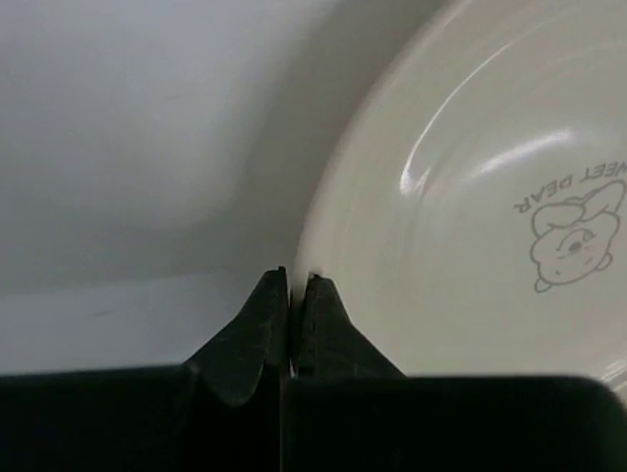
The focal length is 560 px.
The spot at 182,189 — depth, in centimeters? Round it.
14 cm
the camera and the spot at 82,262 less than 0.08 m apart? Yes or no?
No
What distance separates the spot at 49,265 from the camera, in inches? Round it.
6 in
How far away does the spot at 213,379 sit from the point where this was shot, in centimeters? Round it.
8 cm
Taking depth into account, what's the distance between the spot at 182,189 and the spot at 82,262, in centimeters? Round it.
3 cm
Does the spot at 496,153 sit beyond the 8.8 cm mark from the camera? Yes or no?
Yes
